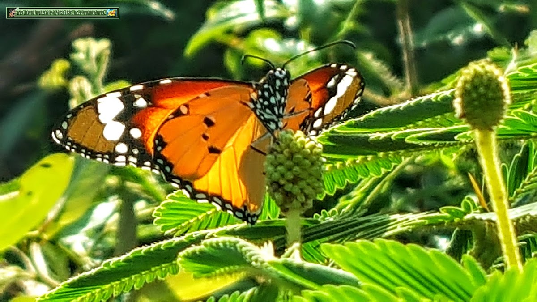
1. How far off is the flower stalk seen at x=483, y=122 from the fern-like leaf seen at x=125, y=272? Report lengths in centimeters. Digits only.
9.1
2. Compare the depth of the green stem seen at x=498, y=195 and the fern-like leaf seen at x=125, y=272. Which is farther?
fern-like leaf
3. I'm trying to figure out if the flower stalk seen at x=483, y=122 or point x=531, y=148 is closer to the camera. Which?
flower stalk seen at x=483, y=122
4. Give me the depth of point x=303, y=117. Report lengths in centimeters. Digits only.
48.1
